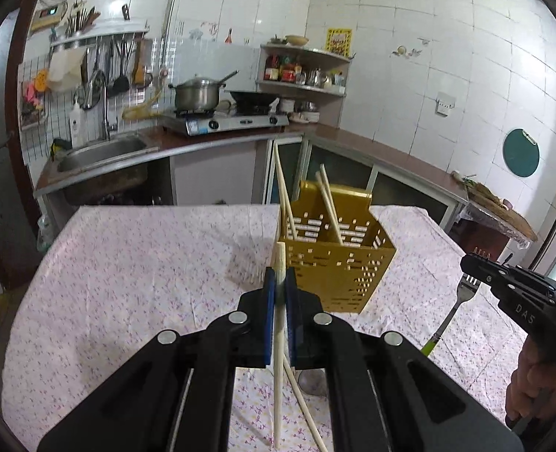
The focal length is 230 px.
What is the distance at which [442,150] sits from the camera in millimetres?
1285

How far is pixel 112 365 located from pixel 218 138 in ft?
3.279

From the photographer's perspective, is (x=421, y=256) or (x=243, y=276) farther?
(x=421, y=256)

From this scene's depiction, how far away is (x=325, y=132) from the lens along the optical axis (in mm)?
1527

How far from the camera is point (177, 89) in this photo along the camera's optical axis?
927mm

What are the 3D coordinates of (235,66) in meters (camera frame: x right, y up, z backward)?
(-0.322, 1.183, -1.366)

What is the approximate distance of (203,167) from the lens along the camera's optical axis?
3.471ft

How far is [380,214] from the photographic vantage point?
23.68 inches

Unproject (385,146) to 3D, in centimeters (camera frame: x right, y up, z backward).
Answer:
(80.9, 58.9, -149.8)

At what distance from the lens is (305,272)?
10.98 inches

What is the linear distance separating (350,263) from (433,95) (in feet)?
5.532

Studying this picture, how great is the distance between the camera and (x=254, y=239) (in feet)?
1.436

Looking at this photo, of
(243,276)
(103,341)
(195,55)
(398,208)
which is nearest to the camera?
(103,341)

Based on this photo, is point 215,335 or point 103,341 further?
point 103,341

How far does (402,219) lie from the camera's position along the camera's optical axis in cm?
59.8

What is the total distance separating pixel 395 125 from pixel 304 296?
183.2 cm

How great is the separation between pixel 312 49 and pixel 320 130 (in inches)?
26.29

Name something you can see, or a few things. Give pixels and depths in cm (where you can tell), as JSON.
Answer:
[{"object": "spoon", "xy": [311, 384], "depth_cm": 22.4}, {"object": "yellow caddy", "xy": [335, 267], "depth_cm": 27.4}, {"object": "chopstick", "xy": [278, 330]}, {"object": "fork", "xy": [460, 301], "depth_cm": 15.9}, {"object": "counter", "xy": [132, 279], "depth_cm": 30.5}]
